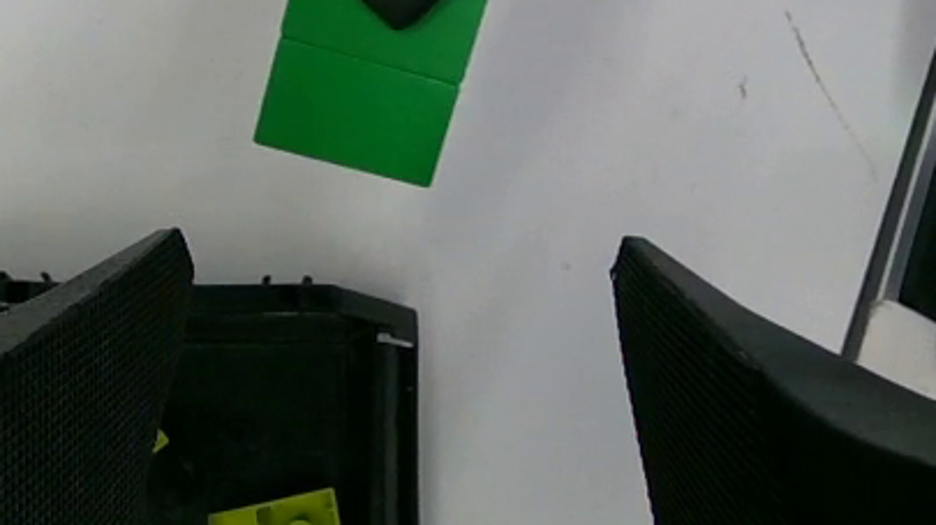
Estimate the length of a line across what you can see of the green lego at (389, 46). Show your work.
True span ~ 3.0 cm
Endpoints: (286, 17), (466, 69)
Span in the image = sqrt((466 - 286)**2 + (69 - 17)**2) = 187 px
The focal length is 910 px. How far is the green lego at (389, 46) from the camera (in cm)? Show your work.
Distance = focal length * true span / span in the image = 910 * 3.0 / 187 = 14.6 cm
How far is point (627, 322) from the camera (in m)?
0.143
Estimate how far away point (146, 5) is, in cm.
42.1
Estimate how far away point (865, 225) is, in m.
0.449
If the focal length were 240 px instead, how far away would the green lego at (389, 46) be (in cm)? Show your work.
Distance = focal length * true span / span in the image = 240 * 3.0 / 187 = 3.9 cm
